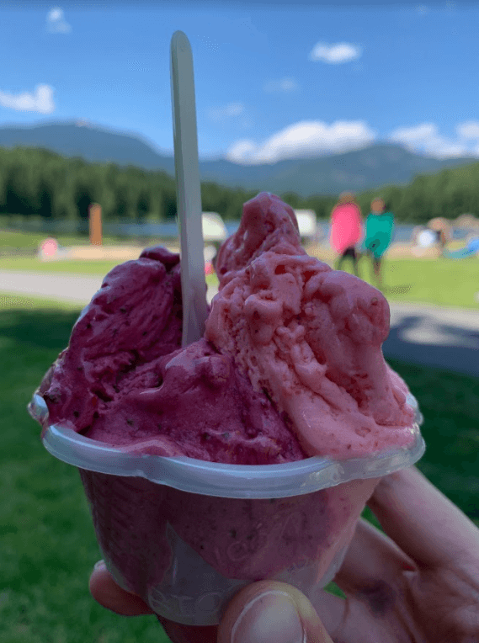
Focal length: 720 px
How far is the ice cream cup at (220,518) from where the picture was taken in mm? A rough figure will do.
176 mm

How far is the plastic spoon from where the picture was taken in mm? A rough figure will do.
195 mm

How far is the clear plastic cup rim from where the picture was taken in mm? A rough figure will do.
167 mm

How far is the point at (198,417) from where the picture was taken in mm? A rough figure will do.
175 mm

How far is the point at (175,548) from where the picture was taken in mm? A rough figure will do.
183 mm

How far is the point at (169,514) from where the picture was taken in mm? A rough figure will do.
179 mm

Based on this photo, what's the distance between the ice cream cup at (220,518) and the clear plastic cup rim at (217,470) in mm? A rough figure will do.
16 mm

